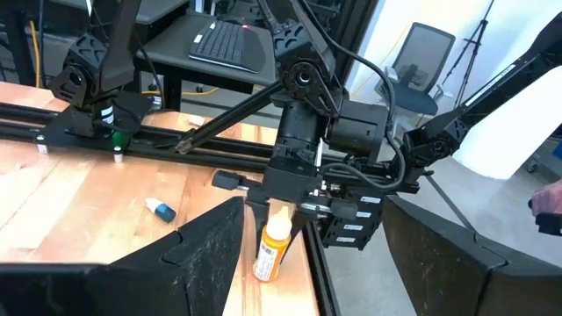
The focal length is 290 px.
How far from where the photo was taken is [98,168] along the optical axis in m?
0.455

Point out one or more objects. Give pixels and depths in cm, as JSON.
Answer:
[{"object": "blue-capped bottle", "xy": [160, 209], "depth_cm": 40.2}]

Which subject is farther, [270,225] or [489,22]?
[489,22]

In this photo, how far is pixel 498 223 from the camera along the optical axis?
197.8cm

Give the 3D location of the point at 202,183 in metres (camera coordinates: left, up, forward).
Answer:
(0.141, -0.038, 0.493)

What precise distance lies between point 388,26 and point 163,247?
2.870 meters

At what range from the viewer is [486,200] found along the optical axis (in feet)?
7.192

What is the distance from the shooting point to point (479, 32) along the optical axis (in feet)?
7.937

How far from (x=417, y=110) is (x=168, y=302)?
244.7cm

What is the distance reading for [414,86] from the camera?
2509 millimetres

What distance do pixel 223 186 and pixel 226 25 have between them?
953 mm

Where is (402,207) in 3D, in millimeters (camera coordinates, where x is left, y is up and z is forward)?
(-39, -15, 93)

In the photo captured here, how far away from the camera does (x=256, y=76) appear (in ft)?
2.646

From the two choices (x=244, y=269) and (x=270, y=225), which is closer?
(x=270, y=225)

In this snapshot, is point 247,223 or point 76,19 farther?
point 76,19

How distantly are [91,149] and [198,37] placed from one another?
57.0cm

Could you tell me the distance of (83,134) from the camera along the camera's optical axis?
0.458 metres

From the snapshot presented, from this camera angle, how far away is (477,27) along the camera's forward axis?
2.416 meters
